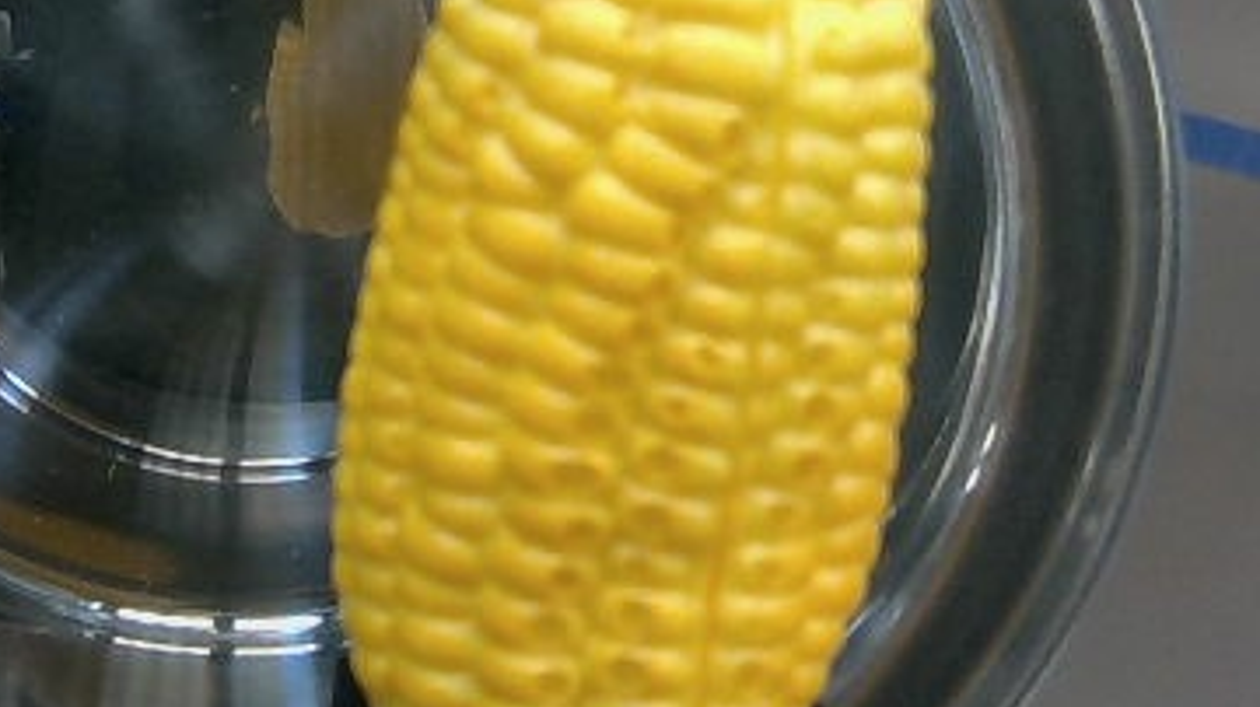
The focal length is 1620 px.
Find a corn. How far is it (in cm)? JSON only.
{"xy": [649, 239], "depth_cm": 11.3}
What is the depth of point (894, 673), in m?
0.24
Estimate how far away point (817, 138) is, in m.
0.11
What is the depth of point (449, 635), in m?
0.12
